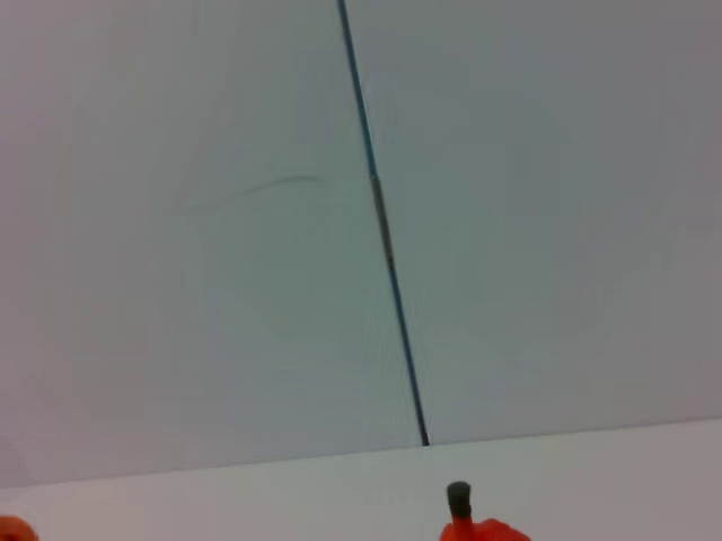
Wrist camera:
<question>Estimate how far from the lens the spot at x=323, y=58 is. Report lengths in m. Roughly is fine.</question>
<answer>0.46m</answer>
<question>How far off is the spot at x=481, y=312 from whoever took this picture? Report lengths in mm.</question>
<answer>520mm</answer>
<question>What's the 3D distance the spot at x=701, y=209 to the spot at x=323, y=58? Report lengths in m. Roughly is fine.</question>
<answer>0.27m</answer>
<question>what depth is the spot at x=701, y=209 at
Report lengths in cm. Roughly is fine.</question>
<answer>47cm</answer>
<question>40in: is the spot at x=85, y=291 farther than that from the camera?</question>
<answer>nope</answer>
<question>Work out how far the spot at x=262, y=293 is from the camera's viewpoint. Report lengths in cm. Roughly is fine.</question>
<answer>54cm</answer>
